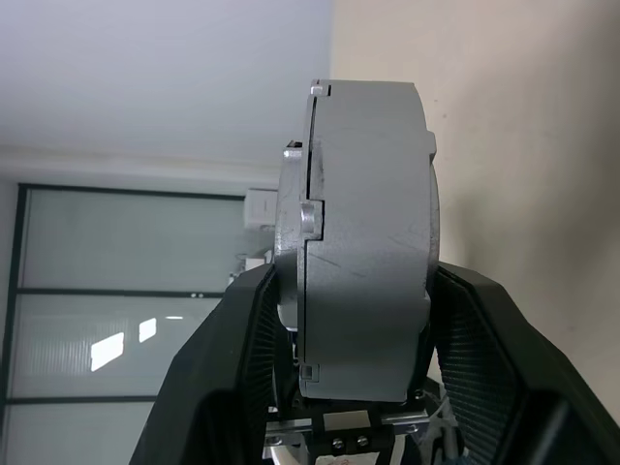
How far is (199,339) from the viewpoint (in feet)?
0.225

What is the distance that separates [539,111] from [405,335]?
0.506 feet

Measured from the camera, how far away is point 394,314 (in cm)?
8.3

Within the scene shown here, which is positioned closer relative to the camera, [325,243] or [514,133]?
[325,243]

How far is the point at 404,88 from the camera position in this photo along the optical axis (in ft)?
0.344

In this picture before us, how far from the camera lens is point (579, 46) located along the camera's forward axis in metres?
0.161

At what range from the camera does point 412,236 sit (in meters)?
0.081

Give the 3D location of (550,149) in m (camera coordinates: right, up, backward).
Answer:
(0.112, 0.038, -0.174)

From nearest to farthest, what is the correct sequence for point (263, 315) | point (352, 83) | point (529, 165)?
point (263, 315)
point (352, 83)
point (529, 165)

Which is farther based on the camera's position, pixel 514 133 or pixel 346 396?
pixel 514 133

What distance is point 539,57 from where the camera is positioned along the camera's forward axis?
183 millimetres

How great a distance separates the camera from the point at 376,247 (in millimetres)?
82

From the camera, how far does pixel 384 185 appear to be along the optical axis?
8.5 cm

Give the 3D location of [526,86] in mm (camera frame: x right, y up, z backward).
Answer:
(110, 72, -190)

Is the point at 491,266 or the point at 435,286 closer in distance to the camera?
the point at 435,286

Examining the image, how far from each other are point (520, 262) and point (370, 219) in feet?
0.471

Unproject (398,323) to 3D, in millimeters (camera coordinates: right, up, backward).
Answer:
(20, -20, -83)

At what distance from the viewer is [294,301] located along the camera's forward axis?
0.092 metres

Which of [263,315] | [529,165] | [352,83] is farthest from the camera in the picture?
[529,165]

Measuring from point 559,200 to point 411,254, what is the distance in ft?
0.417

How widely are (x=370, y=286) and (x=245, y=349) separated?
0.031 meters

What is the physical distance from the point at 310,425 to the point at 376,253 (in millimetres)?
93
